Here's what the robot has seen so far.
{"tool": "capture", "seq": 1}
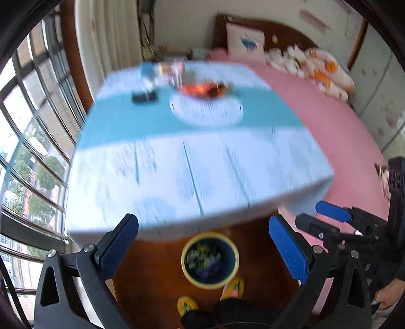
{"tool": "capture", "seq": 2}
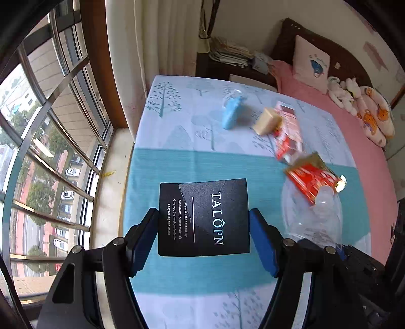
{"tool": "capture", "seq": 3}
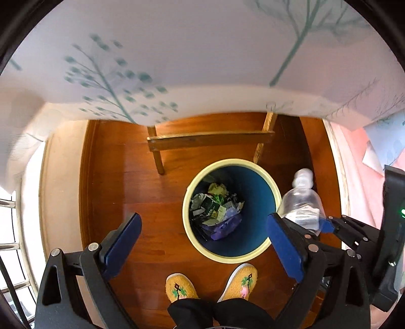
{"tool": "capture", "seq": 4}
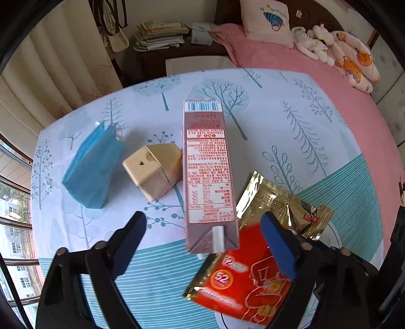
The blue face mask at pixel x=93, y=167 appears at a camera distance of 123 mm.
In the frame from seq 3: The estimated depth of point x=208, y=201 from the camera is 439 mm.
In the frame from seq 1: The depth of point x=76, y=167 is 268 mm.
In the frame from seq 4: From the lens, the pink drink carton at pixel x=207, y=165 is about 120 mm away.
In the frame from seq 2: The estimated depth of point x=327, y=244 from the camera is 210 mm.
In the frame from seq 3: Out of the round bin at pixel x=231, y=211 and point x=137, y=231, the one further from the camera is the round bin at pixel x=231, y=211.
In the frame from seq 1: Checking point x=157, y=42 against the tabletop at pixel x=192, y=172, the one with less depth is the tabletop at pixel x=192, y=172.
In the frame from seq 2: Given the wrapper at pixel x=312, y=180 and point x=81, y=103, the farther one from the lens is point x=81, y=103.
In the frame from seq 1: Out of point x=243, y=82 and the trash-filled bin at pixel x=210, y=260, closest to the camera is point x=243, y=82.
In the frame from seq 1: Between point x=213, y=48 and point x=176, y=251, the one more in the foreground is point x=176, y=251.
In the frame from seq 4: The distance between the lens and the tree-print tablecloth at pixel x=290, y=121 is 212 mm.
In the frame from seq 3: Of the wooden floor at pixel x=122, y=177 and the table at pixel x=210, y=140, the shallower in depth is the table.
